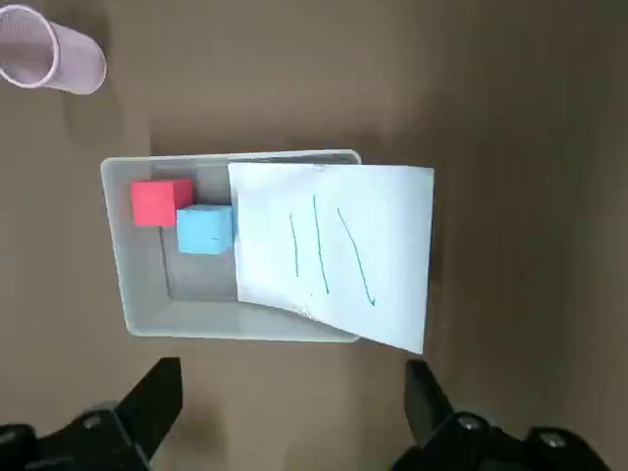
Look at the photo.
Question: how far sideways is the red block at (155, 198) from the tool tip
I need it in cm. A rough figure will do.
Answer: Left by 21 centimeters.

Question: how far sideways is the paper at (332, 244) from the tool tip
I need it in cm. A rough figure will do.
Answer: Right by 2 centimeters.

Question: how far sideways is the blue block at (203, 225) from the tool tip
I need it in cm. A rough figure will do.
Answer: Left by 15 centimeters.

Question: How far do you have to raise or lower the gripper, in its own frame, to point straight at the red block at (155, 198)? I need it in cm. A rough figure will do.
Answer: Up by 6 centimeters.

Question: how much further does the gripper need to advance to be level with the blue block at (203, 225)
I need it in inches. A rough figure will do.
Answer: 14 inches.

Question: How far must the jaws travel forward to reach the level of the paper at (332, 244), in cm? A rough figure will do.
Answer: 33 centimeters.

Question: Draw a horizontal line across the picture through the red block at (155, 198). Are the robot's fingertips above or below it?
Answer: Below.

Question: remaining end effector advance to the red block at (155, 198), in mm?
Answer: 363 millimeters.

